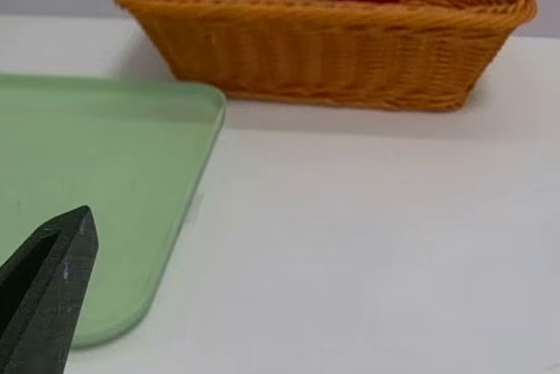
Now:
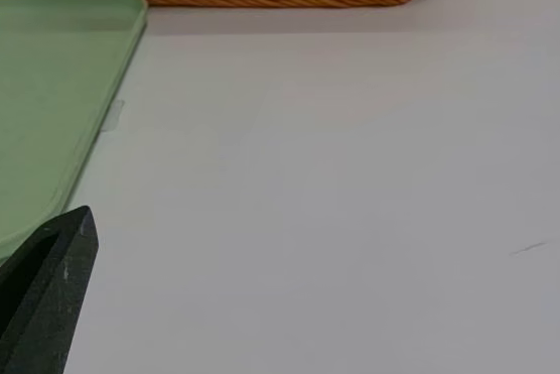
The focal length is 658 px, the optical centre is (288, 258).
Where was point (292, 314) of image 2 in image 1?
out of view
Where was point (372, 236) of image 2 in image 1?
[414, 345]
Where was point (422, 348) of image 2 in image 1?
out of view
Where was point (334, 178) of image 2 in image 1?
[385, 286]
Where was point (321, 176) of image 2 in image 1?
[373, 283]
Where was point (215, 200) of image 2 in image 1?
[280, 299]
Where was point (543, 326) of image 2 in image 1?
out of view
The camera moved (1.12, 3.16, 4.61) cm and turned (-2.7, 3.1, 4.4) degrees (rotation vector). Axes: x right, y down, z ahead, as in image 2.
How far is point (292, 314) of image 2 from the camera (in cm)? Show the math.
Same point in image 1: out of view, so can't triangulate
Estimated depth ~ 24.0 cm
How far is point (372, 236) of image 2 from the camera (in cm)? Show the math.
Same point in image 1: (414, 345)
Lens distortion: small
Without the rotation = (414, 345) rotated by (2.7, -3.1, -4.4) degrees = (382, 305)
Disparity in y = 305 - 236 = 69 px
Pixels from centre = 305 - 258 = 47 px
Depth = (focal length * move down - pixels from centre * move ahead) / disparity = (658 * 3.16 - 47 * 4.61) / 69 = (2079.28 - 216.67) / 69 = 1862.61 / 69 = 27.0 cm
